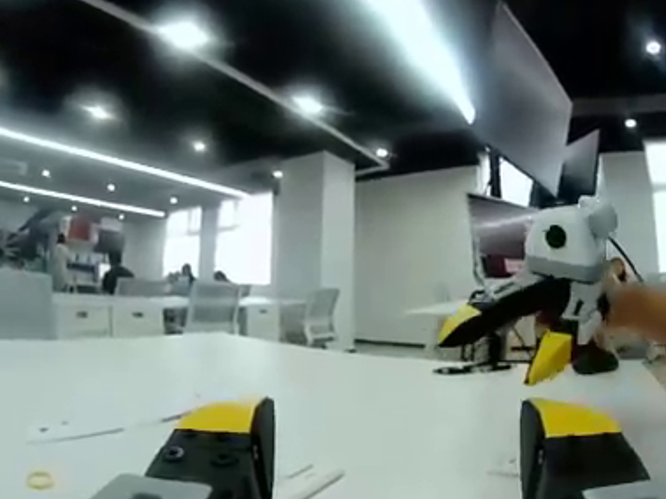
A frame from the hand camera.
Query: Taking depth into account, what's the distance between the narrow strip at pixel column 303, row 485 and the wide white table at pixel column 399, row 445? I need it in m. No need to be exact.
Result: 0.13 meters
Query: Camera-to-wide white table at pixel column 399, row 445 range? I need it in m. No need to be exact.
Result: 0.36 meters
Query: Where along the depth axis is the narrow strip at pixel column 303, row 485, counting from the camera? I need it in m. No need to be exact.
Result: 0.28 meters
Query: In this picture, how far from the camera is the spot at pixel column 180, row 129? I need it in m. No need to be exact.
Result: 4.18 meters
Query: Could you figure out which of the spot at pixel column 257, row 273 and the spot at pixel column 111, row 350 is farther away?
Result: the spot at pixel column 257, row 273
Query: Where along the depth axis is the spot at pixel column 589, row 485, counting from the camera? I need it in m. No need to be exact.
Result: 0.05 meters
Query: Tell me the distance between the camera and the spot at pixel column 143, row 21. I need it in m. No need to be exact.
Result: 2.07 meters
Query: Camera distance of the spot at pixel column 422, row 470? I need it in m. No need to be exact.
Result: 0.30 meters
